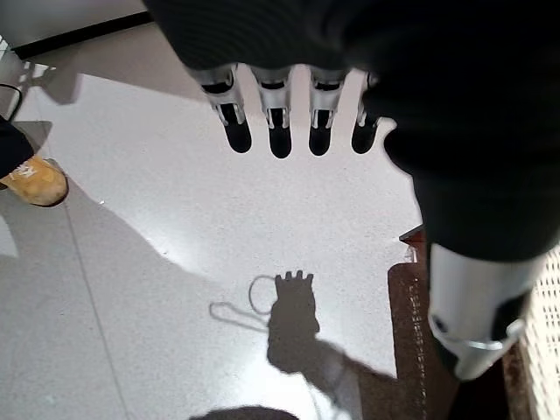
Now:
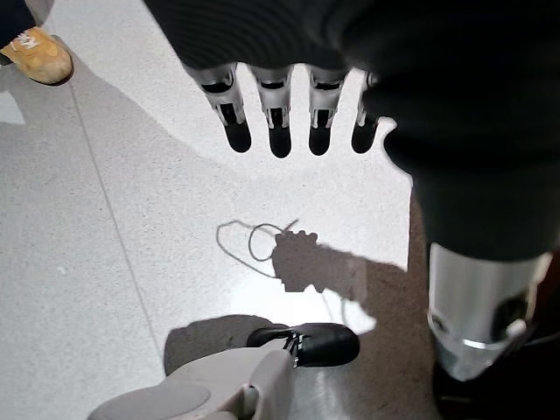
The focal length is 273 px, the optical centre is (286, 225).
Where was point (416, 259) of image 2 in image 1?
[403, 349]
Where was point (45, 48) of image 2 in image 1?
[42, 175]
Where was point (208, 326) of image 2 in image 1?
out of view
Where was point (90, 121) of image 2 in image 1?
[83, 238]
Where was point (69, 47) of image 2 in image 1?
[64, 169]
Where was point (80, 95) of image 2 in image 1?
[73, 214]
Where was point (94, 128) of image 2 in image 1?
[87, 245]
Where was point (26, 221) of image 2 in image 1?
[15, 348]
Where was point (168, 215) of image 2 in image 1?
[158, 328]
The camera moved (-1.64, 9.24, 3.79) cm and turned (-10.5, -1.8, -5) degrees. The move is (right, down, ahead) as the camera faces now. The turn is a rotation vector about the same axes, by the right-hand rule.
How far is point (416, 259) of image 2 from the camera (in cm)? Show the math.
In image 1: (403, 349)
Lens distortion: small
With the camera's turn undone = (403, 349) rotated by (10.5, 1.8, 5) degrees = (397, 303)
Parallax in y = 303 - 259 = 44 px
Pixels from centre = 303 - 225 = 78 px
Depth = (focal length * move down - pixels from centre * move ahead) / parallax = (273 * 9.24 - 78 * 3.79) / 44 = (2522.52 - 295.62) / 44 = 2226.9 / 44 = 50.6 cm
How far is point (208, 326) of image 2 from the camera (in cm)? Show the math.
In image 1: out of view, so can't triangulate
Depth ≈ 46.9 cm
